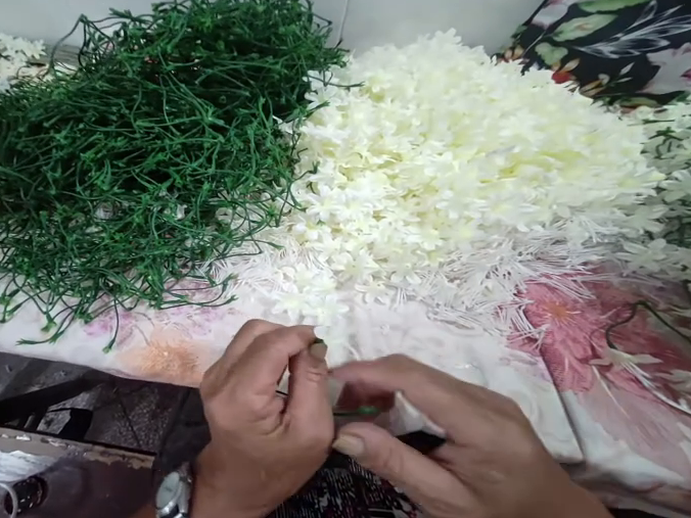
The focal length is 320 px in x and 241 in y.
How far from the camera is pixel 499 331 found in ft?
0.984

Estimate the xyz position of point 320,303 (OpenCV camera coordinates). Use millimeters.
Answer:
(-21, 45, 263)

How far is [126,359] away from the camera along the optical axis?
0.215 m

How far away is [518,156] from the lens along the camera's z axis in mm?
289

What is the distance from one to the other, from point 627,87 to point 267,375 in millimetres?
582

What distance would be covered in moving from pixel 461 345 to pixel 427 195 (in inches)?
6.16

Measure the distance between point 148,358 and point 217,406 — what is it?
120mm

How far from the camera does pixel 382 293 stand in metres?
0.292

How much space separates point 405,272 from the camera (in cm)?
28.9

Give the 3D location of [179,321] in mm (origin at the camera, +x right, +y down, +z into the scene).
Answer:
(-129, 68, 238)

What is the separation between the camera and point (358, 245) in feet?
0.957

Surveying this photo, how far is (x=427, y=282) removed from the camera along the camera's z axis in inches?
11.69

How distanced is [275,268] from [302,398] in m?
0.140

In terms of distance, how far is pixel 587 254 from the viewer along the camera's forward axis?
339 mm

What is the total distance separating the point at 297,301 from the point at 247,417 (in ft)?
0.415

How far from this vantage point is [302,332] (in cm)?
17.1

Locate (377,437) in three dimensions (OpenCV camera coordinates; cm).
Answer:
(1.0, 10.2, 16.3)

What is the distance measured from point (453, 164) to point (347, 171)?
0.264 ft
